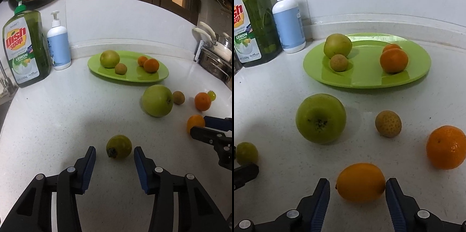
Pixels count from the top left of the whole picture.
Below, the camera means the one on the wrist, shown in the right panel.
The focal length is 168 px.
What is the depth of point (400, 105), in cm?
20.5
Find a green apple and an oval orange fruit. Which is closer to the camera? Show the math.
Green apple: pixel (320, 118), depth ≈ 14.7 cm
Oval orange fruit: pixel (360, 181), depth ≈ 11.7 cm
Compare the depths: 11.7 < 14.7
Answer: oval orange fruit
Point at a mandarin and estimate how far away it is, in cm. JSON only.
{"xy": [447, 147], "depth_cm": 12.6}
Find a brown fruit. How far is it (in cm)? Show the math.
Position in the image: (387, 123)
Edges: (388, 110), (388, 138)
Apparent size = 138 - 110 = 28 px
True size ≈ 2.8 cm
Distance from the camera = focal length × true size / apparent size = 168 × 2.8 / 28 = 16.8 cm
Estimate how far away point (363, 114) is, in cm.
19.8
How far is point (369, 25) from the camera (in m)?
0.341
